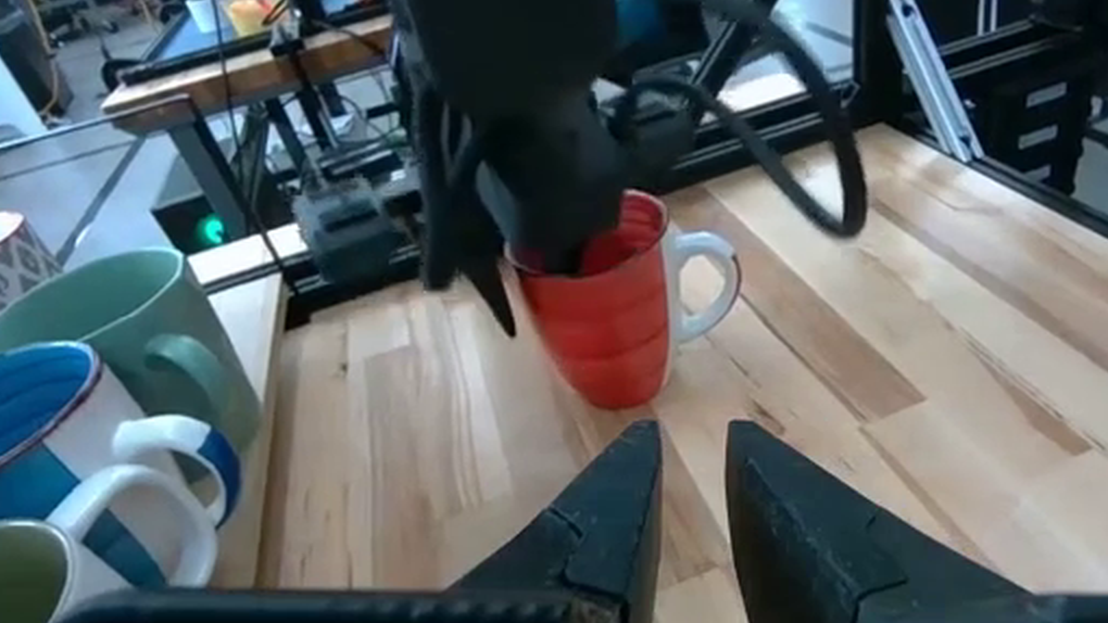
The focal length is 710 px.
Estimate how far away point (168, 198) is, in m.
1.842
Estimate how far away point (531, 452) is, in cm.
39.3
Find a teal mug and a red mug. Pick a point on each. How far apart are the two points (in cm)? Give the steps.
Teal mug: pixel (94, 304), depth ≈ 35.2 cm
Red mug: pixel (611, 315), depth ≈ 34.9 cm
Gap in the image plane ≈ 26.2 cm
Depth gap = 35.2 - 34.9 = 0.3 cm
Straight-line distance = sqrt(gap in the image plane^2 + depth gap^2) = sqrt(26.2^2 + 0.3^2) = 26.2 cm
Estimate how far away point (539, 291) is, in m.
0.344
